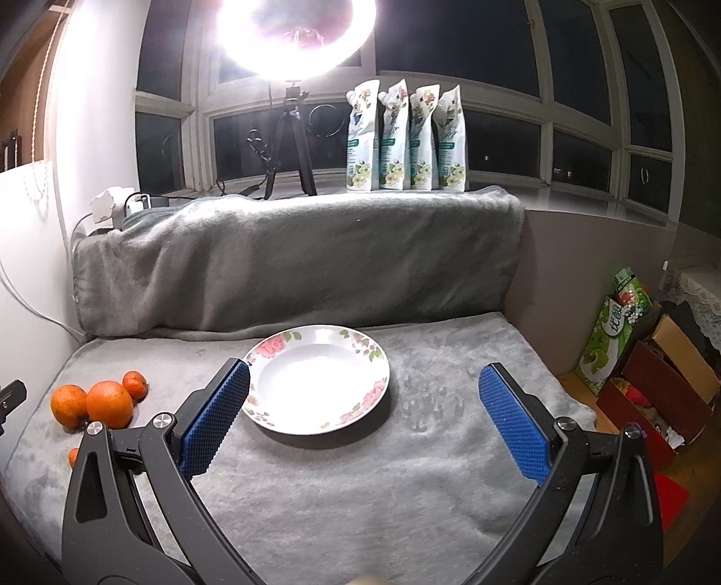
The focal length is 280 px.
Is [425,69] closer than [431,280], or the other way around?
[431,280]

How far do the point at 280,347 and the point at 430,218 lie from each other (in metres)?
0.272

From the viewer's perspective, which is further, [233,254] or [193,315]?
[193,315]

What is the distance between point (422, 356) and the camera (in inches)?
14.23

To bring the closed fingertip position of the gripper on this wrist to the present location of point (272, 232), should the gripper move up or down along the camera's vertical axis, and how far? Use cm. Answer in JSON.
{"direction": "up", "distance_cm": 10.6}

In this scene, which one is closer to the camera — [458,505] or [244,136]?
[458,505]

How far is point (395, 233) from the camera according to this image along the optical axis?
37.9 centimetres

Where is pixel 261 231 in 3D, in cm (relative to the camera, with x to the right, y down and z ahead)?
(-13.5, -7.0, 35.1)

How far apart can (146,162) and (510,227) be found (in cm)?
104.7

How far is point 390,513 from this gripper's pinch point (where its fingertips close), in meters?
0.160

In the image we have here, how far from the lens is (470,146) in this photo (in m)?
1.070

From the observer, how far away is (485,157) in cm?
109.6

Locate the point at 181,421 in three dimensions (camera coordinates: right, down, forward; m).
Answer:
(-0.056, 0.043, 0.065)

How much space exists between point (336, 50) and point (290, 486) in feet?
1.950

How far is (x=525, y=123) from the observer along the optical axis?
40.03 inches

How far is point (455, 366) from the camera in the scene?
0.338 meters

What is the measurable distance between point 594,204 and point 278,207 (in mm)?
1779

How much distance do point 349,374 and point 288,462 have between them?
0.446 ft

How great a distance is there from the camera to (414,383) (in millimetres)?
319

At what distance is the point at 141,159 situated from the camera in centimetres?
61.3

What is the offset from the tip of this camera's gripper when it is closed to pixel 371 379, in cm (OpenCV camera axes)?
(1.0, 7.2, 17.6)

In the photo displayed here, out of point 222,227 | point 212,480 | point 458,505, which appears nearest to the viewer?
point 458,505

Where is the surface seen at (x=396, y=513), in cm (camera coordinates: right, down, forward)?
(2.9, 18.9, 17.0)

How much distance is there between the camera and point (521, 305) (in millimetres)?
463

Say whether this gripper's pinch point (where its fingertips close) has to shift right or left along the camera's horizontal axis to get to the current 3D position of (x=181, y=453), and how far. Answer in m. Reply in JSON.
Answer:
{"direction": "left", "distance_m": 0.053}

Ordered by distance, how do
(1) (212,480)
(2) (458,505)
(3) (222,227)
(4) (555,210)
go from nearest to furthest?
(2) (458,505) → (1) (212,480) → (3) (222,227) → (4) (555,210)

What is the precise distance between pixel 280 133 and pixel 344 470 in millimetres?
481
